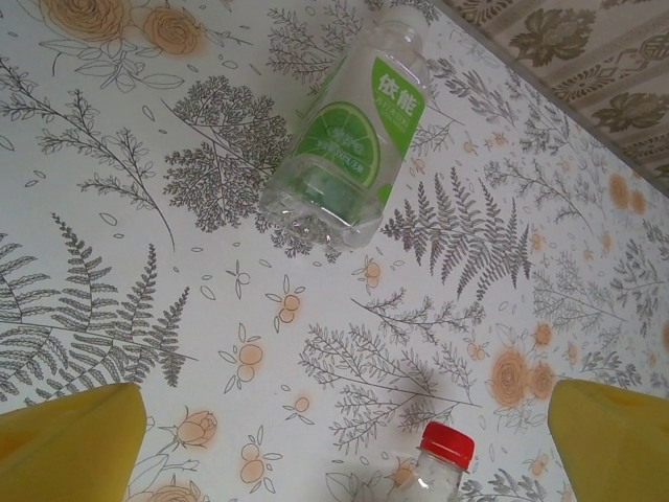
[request] If the jaws kept going straight ahead, would they pass within 5 cm of the green lime label located at column 345, row 146? Return a boolean.
[reply] true
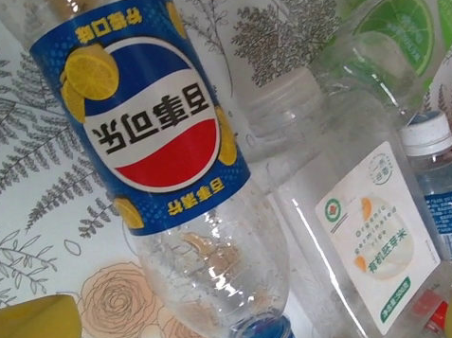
[request] If the jaws kept going straight ahead, would they pass within 5 cm of the white-labelled bottle located at column 380, row 232? Return a boolean.
[reply] false
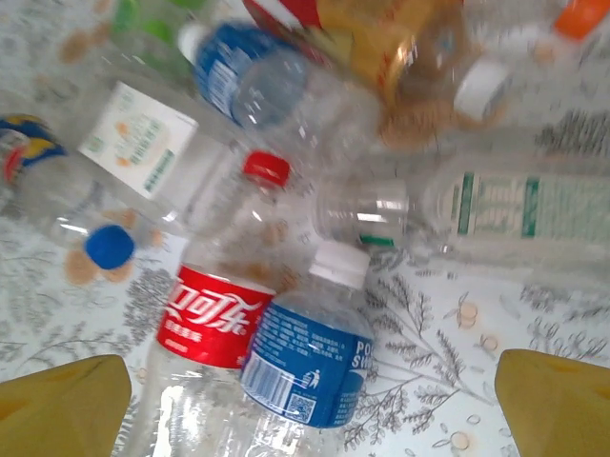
[request] If the jaws kept going straight ahead, would they pass within 4 cm of the white-capped bottle located at column 307, row 367? Return a boolean.
[reply] false
